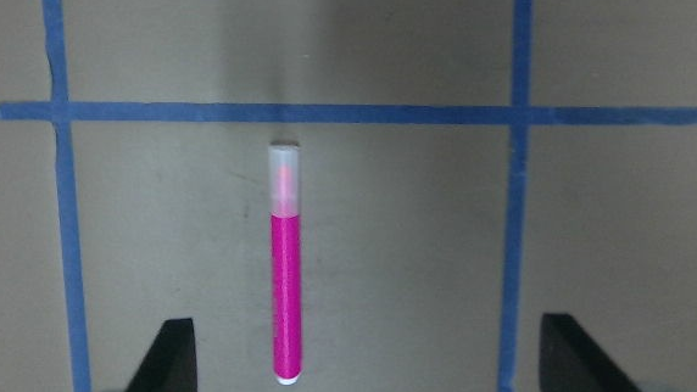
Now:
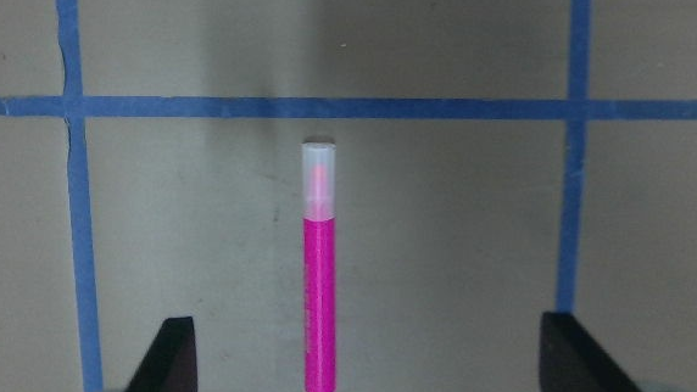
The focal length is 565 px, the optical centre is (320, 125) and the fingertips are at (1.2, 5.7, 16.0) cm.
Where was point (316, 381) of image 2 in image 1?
[283, 363]
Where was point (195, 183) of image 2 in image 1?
[172, 182]
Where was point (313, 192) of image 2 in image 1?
[279, 191]
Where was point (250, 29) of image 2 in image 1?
[220, 42]
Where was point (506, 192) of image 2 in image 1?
[456, 191]
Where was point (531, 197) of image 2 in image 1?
[479, 196]
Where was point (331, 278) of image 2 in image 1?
[296, 270]
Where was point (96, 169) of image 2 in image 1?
[82, 169]
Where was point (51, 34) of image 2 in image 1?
[40, 45]
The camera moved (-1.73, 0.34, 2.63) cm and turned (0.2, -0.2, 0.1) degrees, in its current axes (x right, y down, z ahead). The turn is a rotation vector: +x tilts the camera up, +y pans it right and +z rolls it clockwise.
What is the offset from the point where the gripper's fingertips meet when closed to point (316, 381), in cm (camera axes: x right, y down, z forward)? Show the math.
Match in image 1: (283, 363)
Lens distortion: small
Corrected for the turn = (283, 363) rotated by (-0.2, 0.2, -0.1) degrees = (285, 365)
Parallax in x = 285 - 316 = -31 px
Pixels from centre = 285 - 320 = -35 px
Depth = (focal length · move right - pixels from centre · move ahead) / parallax = (565 · (-1.73) - (-35) · 2.63) / (-31) = (-977.45 - (-92.05)) / (-31) = -885.4 / (-31) = 28.6 cm
Right of the camera = (x - centre x) · depth / focal length = (316 - 320) · 28.6 / 565 = -0.2 cm
Down from the camera = (y - centre y) · depth / focal length = (381 - 125) · 28.6 / 565 = 13.0 cm
From the fingertips = (right, down, depth) - fingertips = (-0.2, 13.0, 28.6) - (1.2, 5.7, 16.0) = (-1.4, 7.3, 12.6) cm
Between the fingers? no
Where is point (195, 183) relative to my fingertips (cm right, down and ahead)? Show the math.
Match in image 1: (172, 182)
Lens distortion: small
Corrected for the turn = (172, 182) rotated by (-0.2, 0.2, -0.1) degrees = (174, 184)
Parallax in x = 174 - 195 = -21 px
Pixels from centre = 174 - 320 = -146 px
Depth = (focal length · move right - pixels from centre · move ahead) / parallax = (565 · (-1.73) - (-146) · 2.63) / (-21) = (-977.45 - (-383.98)) / (-21) = -593.47 / (-21) = 28.3 cm
Right of the camera = (x - centre x) · depth / focal length = (195 - 320) · 28.3 / 565 = -6.3 cm
Down from the camera = (y - centre y) · depth / focal length = (183 - 125) · 28.3 / 565 = 2.9 cm
From the fingertips = (right, down, depth) - fingertips = (-6.3, 2.9, 28.3) - (1.2, 5.7, 16.0) = (-7.5, -2.8, 12.3) cm
Between the fingers? no
